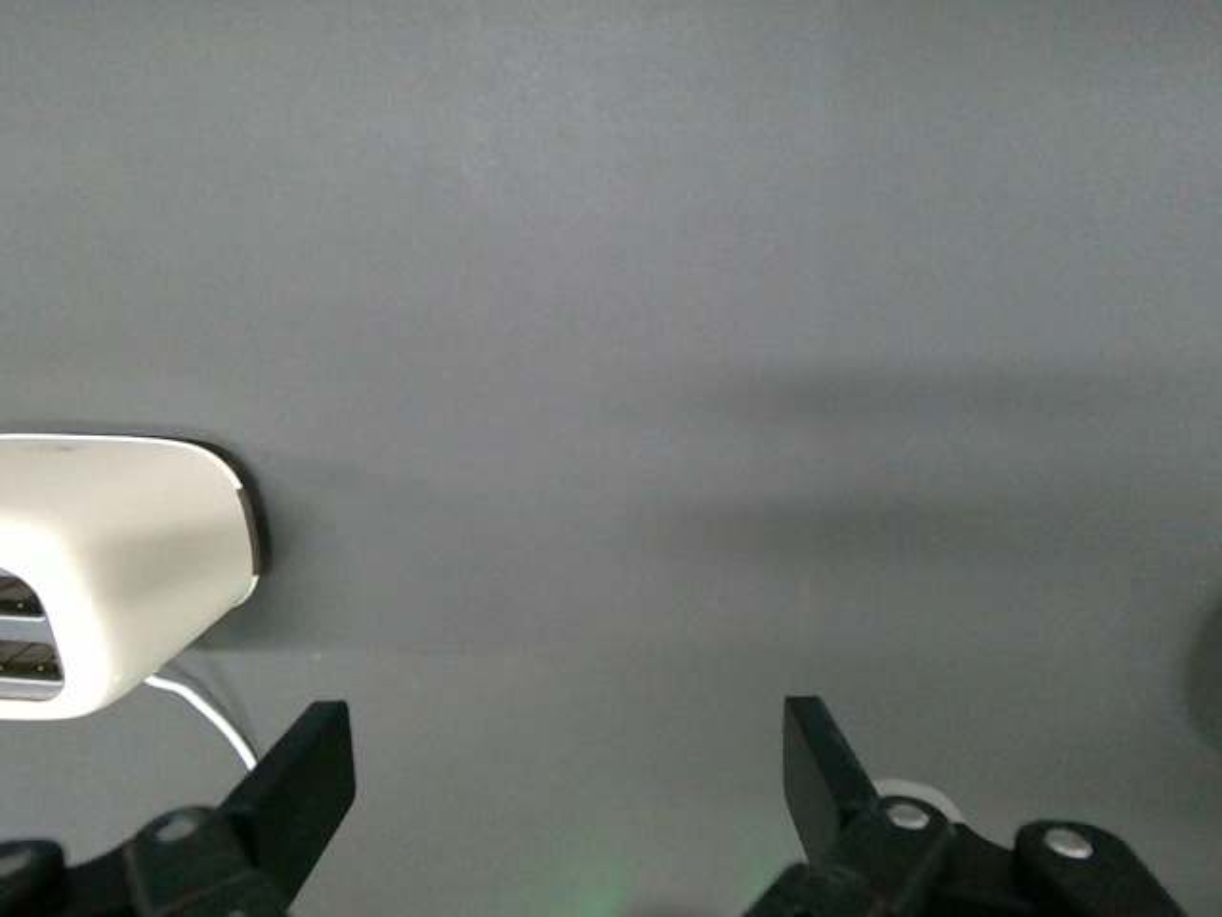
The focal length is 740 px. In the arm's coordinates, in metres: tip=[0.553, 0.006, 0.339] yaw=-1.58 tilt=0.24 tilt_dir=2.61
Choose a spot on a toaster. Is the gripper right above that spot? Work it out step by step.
Toaster: at (117, 583)
Spot straight below the gripper: (663, 407)
Offset right in the picture ≈ -0.306 m
Offset up in the picture ≈ -0.074 m
Picture right, in the arm's axes = (cos(yaw), sin(yaw)) = (cos(-1.58), sin(-1.58)) = (-0.009, -1.000)
Picture up, in the arm's axes = (-sin(yaw), cos(yaw)) = (1.000, -0.009)
Move = offset right × picture right + offset up × picture up = -0.306 × (-0.009, -1.000) + (-0.074) × (1.000, -0.009) = (-0.071, 0.307) m
Target = tip + move = (0.553, 0.006) + (-0.071, 0.307) = (0.482, 0.313) m
Distance to move = √((-0.071)² + 0.307²) = 0.315 m
Lined up (within 0.02 m)? 0.315 ≥ 0.02, so no
